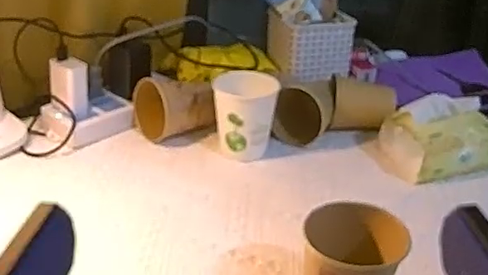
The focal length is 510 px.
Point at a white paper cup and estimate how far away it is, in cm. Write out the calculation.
Position in the image: (246, 95)
Edges: (246, 71), (246, 160)
Apparent size = 160 − 71 = 89 px
Actual size ≈ 9.8 cm
Distance from the camera = focal length × actual size / apparent size = 510 × 9.8 / 89 = 56.2 cm
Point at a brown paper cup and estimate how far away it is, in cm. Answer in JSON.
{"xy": [356, 245], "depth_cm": 35.5}
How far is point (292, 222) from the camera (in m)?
0.46
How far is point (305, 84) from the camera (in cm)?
58.2
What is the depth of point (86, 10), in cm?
57.5
